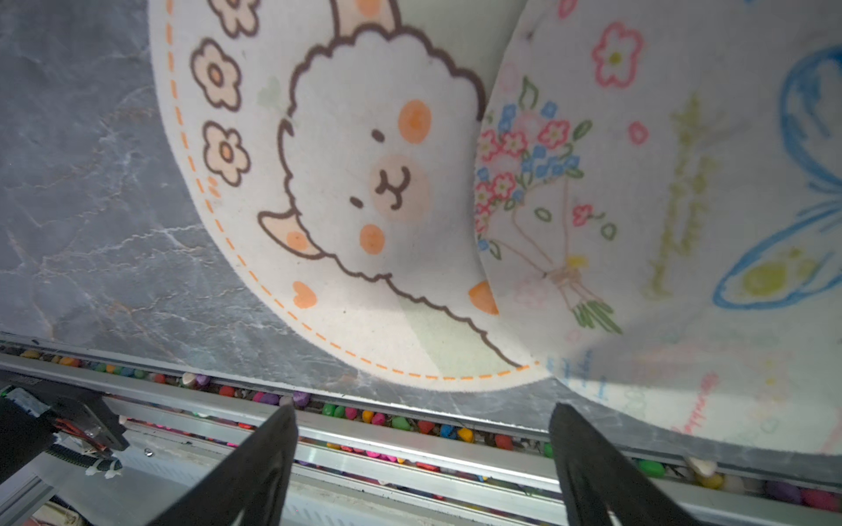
Input: Suppose the robot wants the butterfly coaster located at <660, 205> to leave its view as fast as possible. Should it rotate the camera right or left?
Output: left
Input: To get the butterfly coaster located at <660, 205> more centred, should the arm rotate the camera a bit right?
Output: yes
